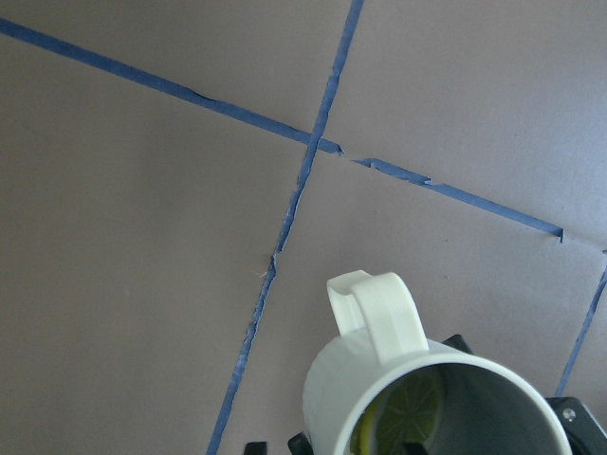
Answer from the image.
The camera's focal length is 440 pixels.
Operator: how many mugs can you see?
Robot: there's just one mug.
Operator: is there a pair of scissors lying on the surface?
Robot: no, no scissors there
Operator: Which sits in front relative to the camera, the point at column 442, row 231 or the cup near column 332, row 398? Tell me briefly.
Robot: the cup near column 332, row 398
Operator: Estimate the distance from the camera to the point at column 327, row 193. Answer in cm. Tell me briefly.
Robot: Somewhere near 40.1 centimeters.
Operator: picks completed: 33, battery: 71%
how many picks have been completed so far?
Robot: 33 picks
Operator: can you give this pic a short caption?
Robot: white mug over a surface with blue lines
